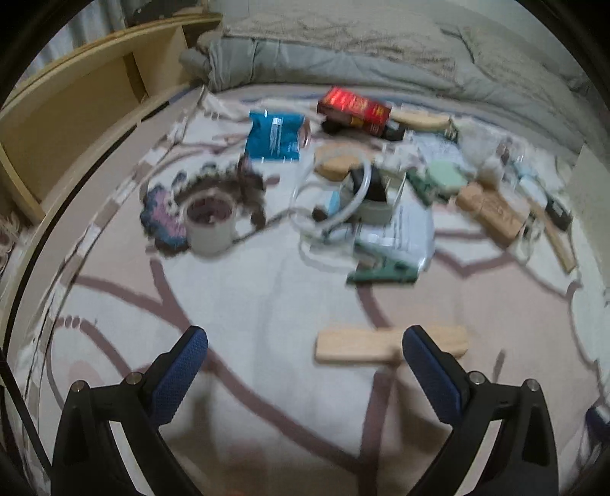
When you look at this picture and think about how far things are from the camera, which would you say is nearer, the spot at (311, 340) or the spot at (426, 161)? -> spot at (311, 340)
How much distance separates the camera from the spot at (178, 155) (cm)? Round it. Just the number. -> 27
Distance of the spot at (426, 161) relative to the spot at (438, 367) (cm)? Round it. Just the number. -> 25
How much distance separates the camera from the spot at (438, 367) (cm)? Round it. Just the number. -> 7
How far apart are the spot at (311, 340) and the spot at (445, 322) in real space, point to point (cm)? Round it. Just the number. -> 9
Is the camera closer to the spot at (349, 317) than to the spot at (418, 366)? (yes/no) -> No
At what distance from the camera does the spot at (445, 322) appear (cm)? Round it. Just the number. -> 13
